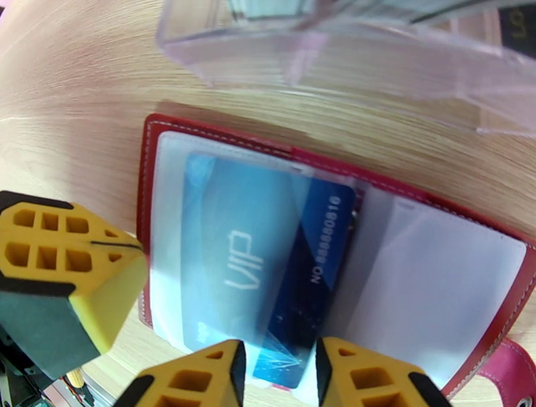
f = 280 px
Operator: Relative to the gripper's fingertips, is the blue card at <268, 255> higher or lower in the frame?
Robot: Higher.
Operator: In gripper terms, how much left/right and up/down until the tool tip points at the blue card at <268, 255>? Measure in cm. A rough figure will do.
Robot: 1 cm left / 3 cm up.
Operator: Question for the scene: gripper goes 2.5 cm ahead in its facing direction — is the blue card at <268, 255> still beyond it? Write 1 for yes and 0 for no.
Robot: 0
